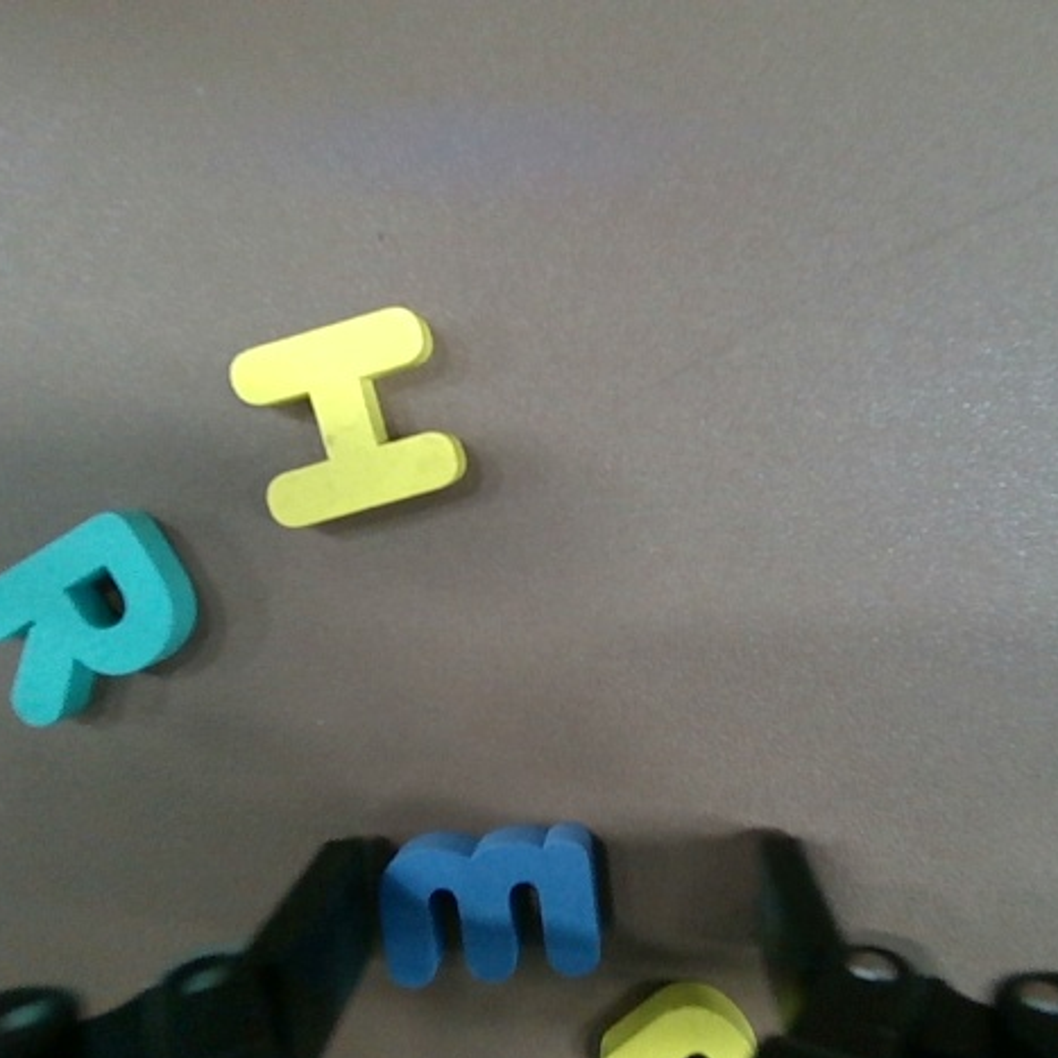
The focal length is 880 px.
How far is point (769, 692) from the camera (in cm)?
14.9
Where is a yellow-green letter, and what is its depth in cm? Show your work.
Pixel: (680, 1043)
Edge pixels: (601, 1034), (753, 1034)
Apparent size = 753 - 601 = 152 px
True size ≈ 2.6 cm
Distance = focal length · true size / apparent size = 880 · 2.6 / 152 = 15.1 cm
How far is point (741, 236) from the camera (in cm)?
14.3
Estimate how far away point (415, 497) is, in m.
0.148
